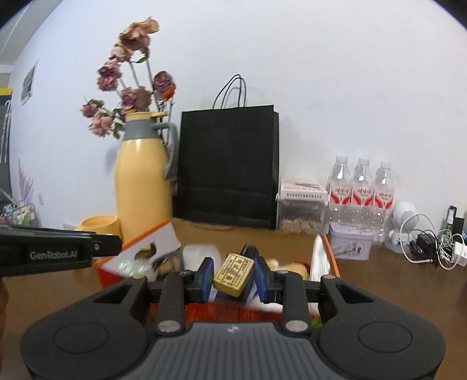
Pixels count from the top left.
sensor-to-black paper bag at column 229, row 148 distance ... 0.502 m
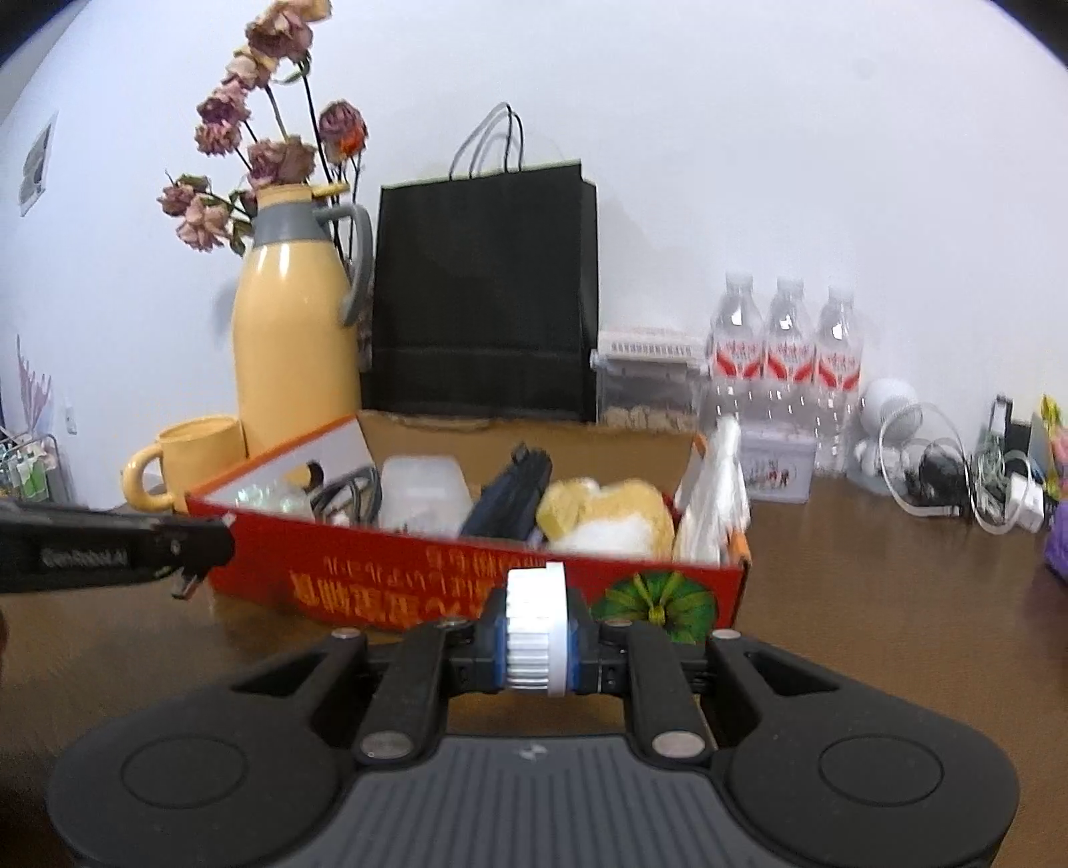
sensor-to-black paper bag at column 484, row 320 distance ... 0.514 m
